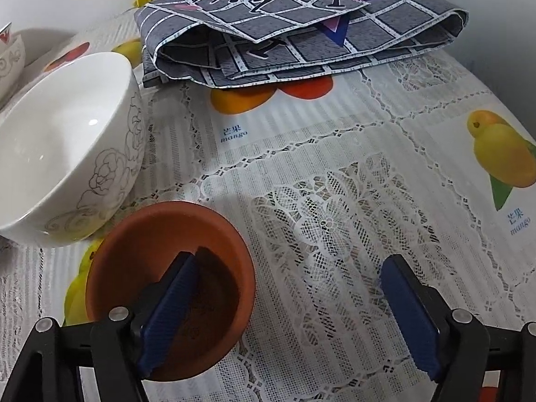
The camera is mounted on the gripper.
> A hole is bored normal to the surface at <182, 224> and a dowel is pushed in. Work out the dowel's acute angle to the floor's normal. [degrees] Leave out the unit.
50
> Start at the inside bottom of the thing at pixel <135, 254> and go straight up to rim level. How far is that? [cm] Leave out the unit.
2.2
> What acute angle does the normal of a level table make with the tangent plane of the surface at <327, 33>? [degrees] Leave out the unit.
80
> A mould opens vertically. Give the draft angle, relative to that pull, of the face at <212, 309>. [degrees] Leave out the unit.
72
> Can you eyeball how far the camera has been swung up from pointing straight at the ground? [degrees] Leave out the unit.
31
